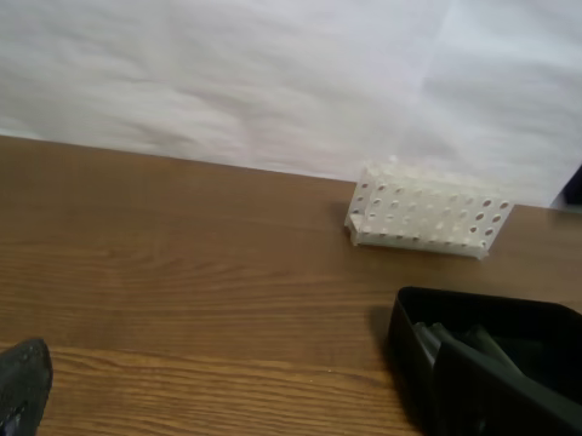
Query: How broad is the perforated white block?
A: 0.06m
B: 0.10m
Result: B
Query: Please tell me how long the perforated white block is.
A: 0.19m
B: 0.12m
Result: A
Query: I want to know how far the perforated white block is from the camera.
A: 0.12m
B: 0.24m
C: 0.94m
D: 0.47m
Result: D
